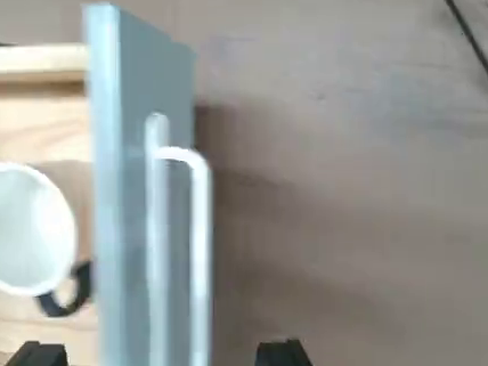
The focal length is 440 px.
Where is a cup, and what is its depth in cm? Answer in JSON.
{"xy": [18, 237], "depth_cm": 36.2}
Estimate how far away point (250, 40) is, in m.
0.488
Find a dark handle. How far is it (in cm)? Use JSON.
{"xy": [54, 309], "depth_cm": 33.4}
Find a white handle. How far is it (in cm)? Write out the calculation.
Pixel: (160, 152)
Opposite edges: (149, 264), (210, 263)
Size in pixels = √((210 − 149)² + (264 − 263)²) = 61 px
Real size ≈ 3.9 cm
Distance from the camera = focal length × real size ÷ size in pixels = 440 × 3.9 ÷ 61 = 28.1 cm
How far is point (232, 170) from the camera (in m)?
0.522
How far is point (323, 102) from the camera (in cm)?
47.9
